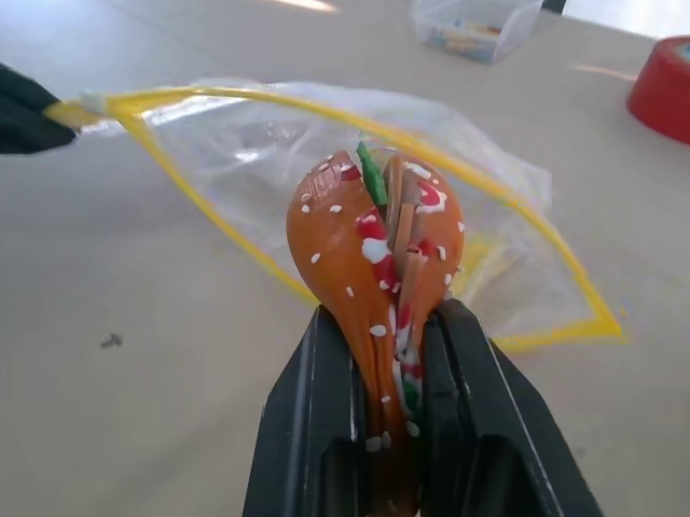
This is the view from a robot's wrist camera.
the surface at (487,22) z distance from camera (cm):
46.2
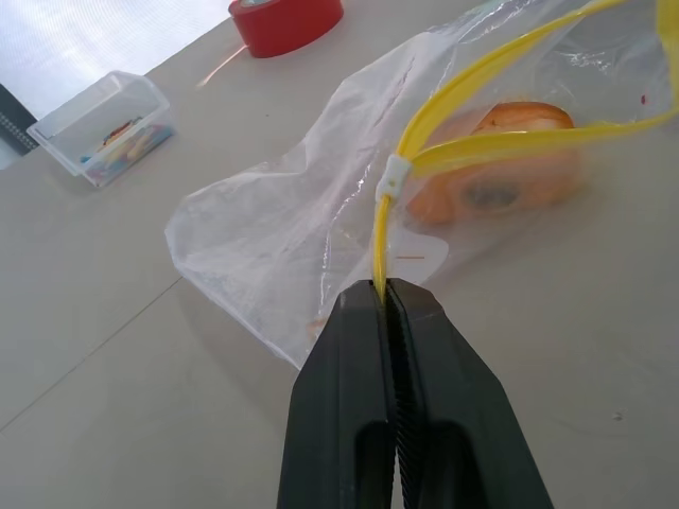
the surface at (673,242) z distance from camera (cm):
14.5
